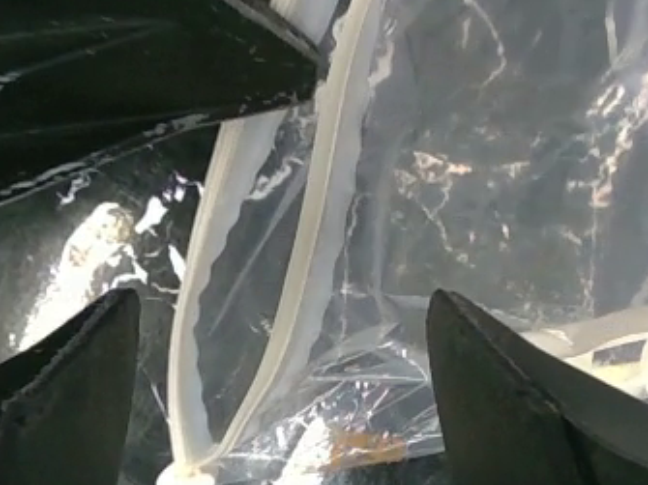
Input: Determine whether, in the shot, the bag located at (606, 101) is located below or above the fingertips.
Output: Above.
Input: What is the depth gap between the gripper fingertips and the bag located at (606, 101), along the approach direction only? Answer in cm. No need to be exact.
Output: 12 centimetres.
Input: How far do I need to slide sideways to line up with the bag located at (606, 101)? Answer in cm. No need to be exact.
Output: 11 centimetres to the right.
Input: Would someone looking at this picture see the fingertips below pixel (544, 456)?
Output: No.
